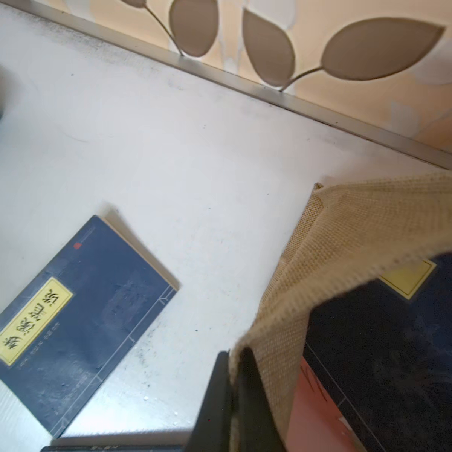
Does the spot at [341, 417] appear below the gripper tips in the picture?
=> Yes.
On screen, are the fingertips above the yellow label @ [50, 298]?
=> No.
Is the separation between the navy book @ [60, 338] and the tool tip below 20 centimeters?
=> No.
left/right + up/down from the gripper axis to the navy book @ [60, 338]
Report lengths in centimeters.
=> To center the navy book @ [60, 338] on the tool axis, the gripper moves 19.1 centimeters left and 14.8 centimeters down.
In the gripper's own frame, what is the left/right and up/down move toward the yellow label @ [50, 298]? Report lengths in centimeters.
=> It's 20.7 centimeters left and 11.6 centimeters down in the gripper's frame.
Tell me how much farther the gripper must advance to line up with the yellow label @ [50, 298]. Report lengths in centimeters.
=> Roughly 15.9 centimeters ahead of the tips.
